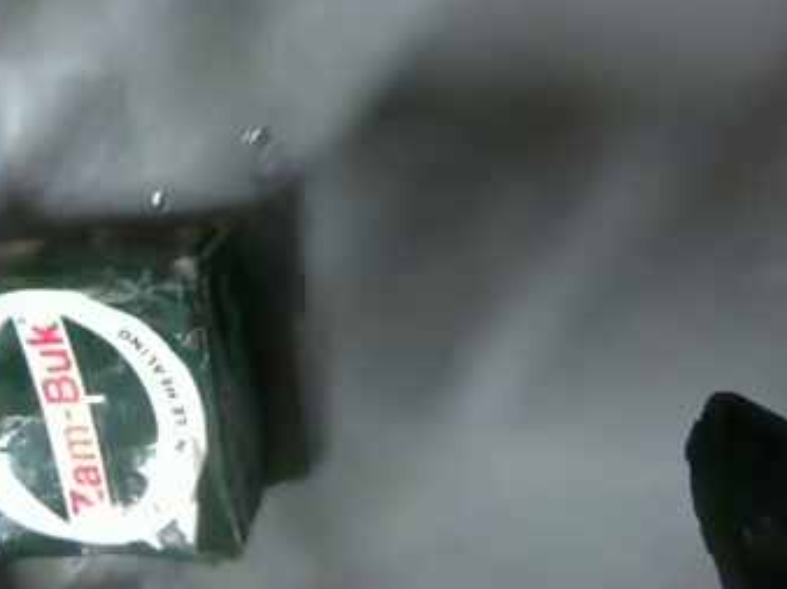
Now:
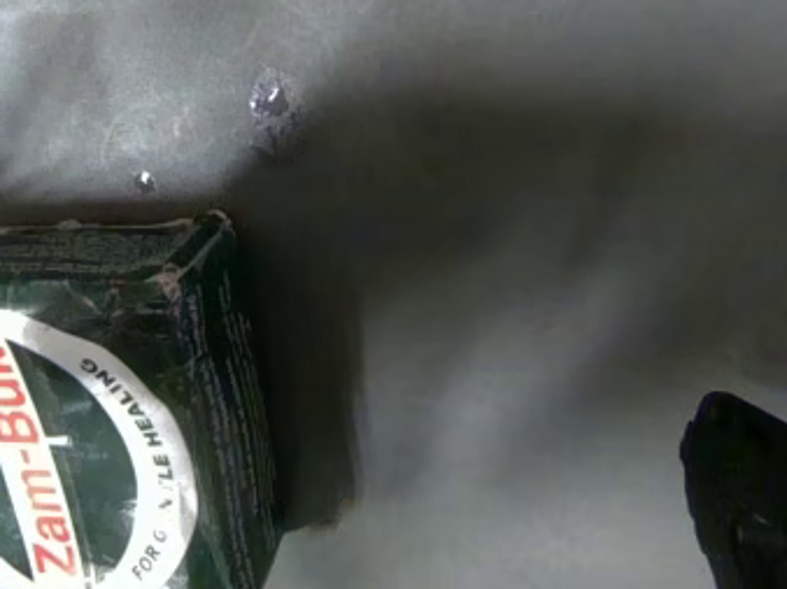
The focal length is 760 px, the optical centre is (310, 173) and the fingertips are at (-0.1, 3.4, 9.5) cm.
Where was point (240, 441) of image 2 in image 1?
[238, 400]
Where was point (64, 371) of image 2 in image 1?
[104, 340]
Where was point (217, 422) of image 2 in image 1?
[222, 379]
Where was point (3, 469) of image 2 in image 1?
[48, 426]
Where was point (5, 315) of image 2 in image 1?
[62, 295]
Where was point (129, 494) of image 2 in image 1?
[151, 440]
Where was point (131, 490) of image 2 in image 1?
[153, 436]
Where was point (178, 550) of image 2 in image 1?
[190, 484]
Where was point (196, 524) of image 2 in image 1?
[205, 462]
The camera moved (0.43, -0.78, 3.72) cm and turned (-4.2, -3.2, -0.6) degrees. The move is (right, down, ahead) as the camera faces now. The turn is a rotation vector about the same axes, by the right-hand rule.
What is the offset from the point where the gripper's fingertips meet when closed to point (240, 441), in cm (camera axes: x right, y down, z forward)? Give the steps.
Match in image 1: (238, 400)
Lens distortion: small
Corrected for the turn = (238, 400) rotated by (4.2, 3.2, 0.6) degrees = (280, 339)
Disparity in y = 339 - 441 = -102 px
Pixels from centre = 339 - 173 = 166 px
Depth = (focal length * move down - pixels from centre * move ahead) / disparity = (760 * (-0.78) - 166 * 3.72) / (-102) = (-592.8 - 617.52) / (-102) = -1210.32 / (-102) = 11.9 cm
Right of the camera = (x - centre x) * depth / focal length = (240 - 310) * 11.9 / 760 = -1.1 cm
Down from the camera = (y - centre y) * depth / focal length = (441 - 173) * 11.9 / 760 = 4.2 cm
From the fingertips = (right, down, depth) - fingertips = (-1.1, 4.2, 11.9) - (-0.1, 3.4, 9.5) = (-1.0, 0.8, 2.4) cm
Between the fingers? no
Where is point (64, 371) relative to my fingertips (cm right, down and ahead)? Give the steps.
Match in image 1: (104, 340)
Lens distortion: small
Corrected for the turn = (104, 340) rotated by (4.2, 3.2, 0.6) degrees = (150, 279)
Disparity in y = 279 - 371 = -92 px
Pixels from centre = 279 - 173 = 106 px
Depth = (focal length * move down - pixels from centre * move ahead) / disparity = (760 * (-0.78) - 106 * 3.72) / (-92) = (-592.8 - 394.32) / (-92) = -987.12 / (-92) = 10.7 cm
Right of the camera = (x - centre x) * depth / focal length = (64 - 310) * 10.7 / 760 = -3.5 cm
Down from the camera = (y - centre y) * depth / focal length = (371 - 173) * 10.7 / 760 = 2.8 cm
From the fingertips = (right, down, depth) - fingertips = (-3.5, 2.8, 10.7) - (-0.1, 3.4, 9.5) = (-3.4, -0.6, 1.2) cm
Between the fingers? maybe
